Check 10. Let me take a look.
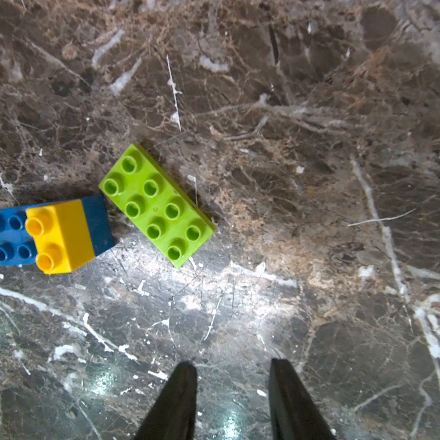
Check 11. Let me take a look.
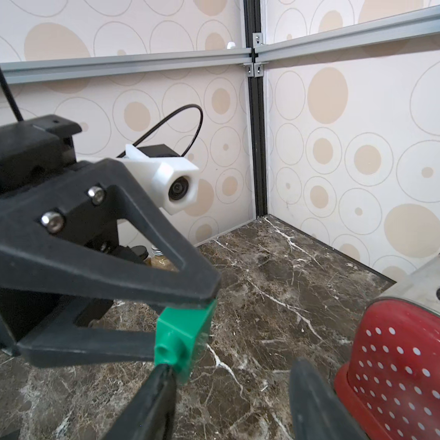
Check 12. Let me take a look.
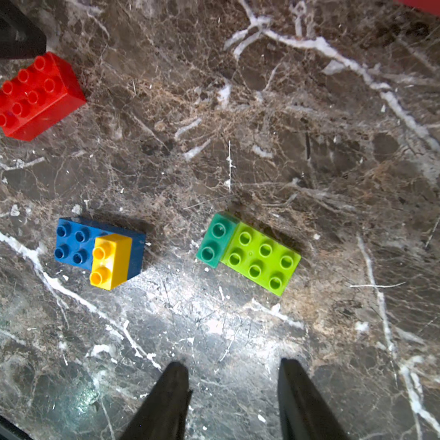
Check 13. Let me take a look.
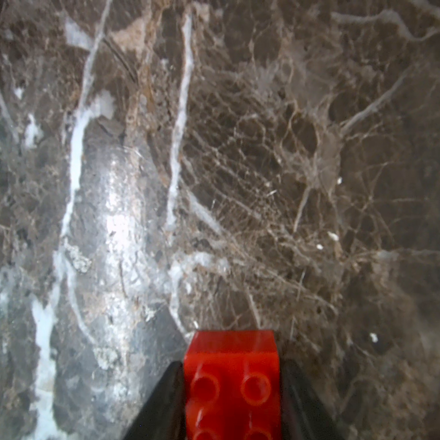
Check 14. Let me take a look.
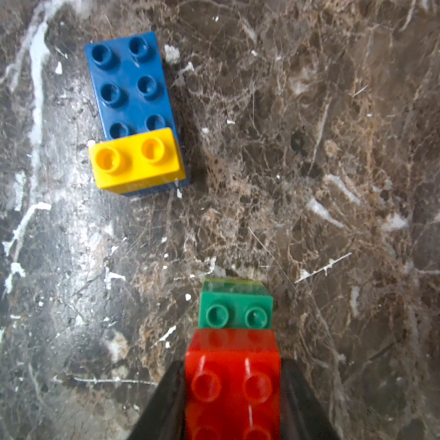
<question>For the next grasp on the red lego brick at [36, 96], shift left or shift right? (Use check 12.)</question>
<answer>Left.</answer>
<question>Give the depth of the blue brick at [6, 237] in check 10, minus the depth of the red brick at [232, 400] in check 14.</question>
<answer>6.7 cm.</answer>
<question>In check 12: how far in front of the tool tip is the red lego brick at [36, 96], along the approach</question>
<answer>14.2 cm.</answer>
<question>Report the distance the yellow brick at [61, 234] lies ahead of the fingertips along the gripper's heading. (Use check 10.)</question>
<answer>4.7 cm.</answer>
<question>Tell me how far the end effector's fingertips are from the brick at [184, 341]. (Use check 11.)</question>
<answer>2.3 cm.</answer>
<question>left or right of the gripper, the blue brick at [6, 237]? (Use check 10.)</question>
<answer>Left.</answer>
